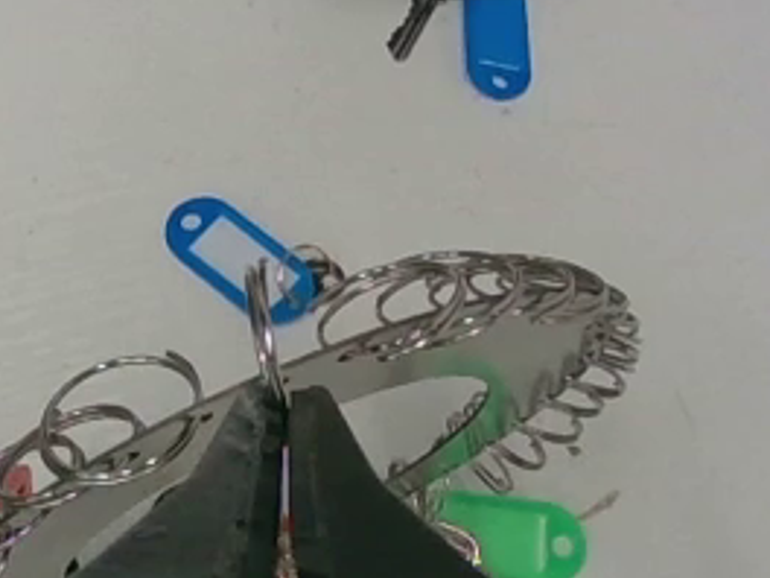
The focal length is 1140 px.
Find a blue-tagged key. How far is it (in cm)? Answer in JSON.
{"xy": [214, 237], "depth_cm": 32.8}
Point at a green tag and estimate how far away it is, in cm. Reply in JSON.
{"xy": [532, 538], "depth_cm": 29.9}
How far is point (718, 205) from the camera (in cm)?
35.3
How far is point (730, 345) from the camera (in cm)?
33.3
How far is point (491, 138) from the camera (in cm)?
35.4
